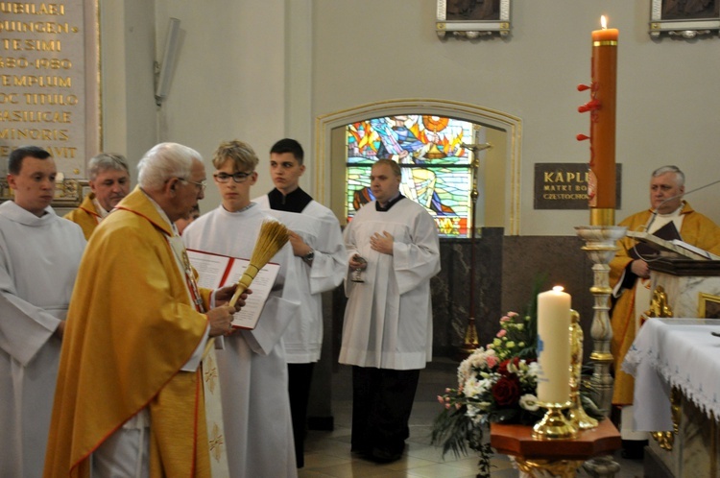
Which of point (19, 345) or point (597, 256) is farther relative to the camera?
point (19, 345)

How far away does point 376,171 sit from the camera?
6070mm

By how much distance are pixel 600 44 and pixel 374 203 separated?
10.5 feet

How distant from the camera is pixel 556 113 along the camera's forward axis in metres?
7.77

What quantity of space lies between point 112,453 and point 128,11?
4852 mm

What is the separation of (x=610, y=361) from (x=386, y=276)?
9.53 ft

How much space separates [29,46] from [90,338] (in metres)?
4.30

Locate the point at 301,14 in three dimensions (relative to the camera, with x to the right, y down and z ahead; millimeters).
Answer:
(-531, -2049, 7871)

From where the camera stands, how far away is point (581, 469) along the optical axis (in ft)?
16.7

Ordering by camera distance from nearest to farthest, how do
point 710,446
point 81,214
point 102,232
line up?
point 102,232 → point 710,446 → point 81,214

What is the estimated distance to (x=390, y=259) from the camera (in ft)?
19.9

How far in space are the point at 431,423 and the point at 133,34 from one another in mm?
4031

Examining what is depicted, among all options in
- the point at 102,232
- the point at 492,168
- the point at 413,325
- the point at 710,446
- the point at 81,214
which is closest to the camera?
the point at 102,232

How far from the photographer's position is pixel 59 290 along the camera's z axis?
4.20 m

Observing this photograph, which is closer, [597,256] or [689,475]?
[597,256]

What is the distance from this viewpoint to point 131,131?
6.96 m

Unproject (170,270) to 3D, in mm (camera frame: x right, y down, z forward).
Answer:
(-680, 112, 3088)

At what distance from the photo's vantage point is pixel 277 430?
4191mm

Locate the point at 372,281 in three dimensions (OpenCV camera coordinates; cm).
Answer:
(9, 30, 609)

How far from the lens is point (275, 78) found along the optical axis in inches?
306

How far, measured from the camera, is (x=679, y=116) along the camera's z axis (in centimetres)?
766

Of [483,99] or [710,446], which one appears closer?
[710,446]

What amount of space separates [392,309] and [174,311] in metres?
3.19
